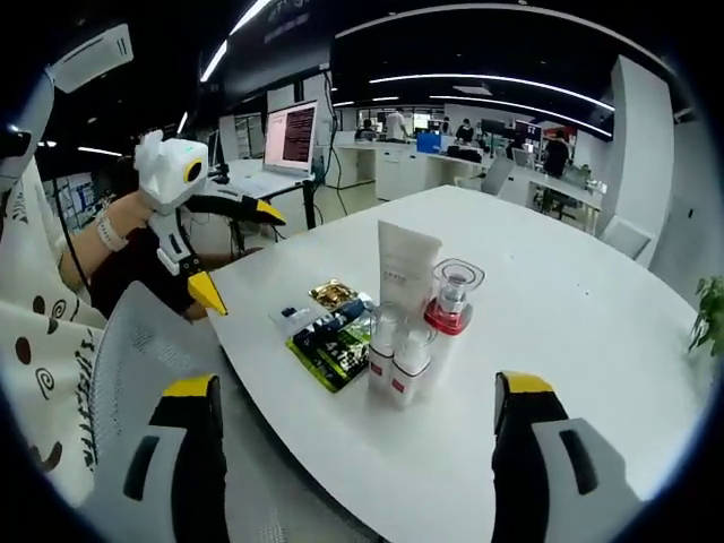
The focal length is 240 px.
camera-to-tube located at (405, 272) distance: 202 mm
estimated 3D distance, the small bottles located at (396, 358) to the pump bottle located at (450, 300): 70 mm
the small bottles located at (396, 358) depth from viewpoint: 201 mm
the sachet located at (328, 337) depth value: 331 mm
the point at (384, 161) ↔ the sachet located at (328, 337) distance: 2882 mm
proximity winner the point at (333, 213) vs the pump bottle located at (450, 300): The pump bottle located at (450, 300)
distance from the tube located at (405, 272) to the point at (215, 188): 241 mm
the point at (282, 367) depth: 291 mm
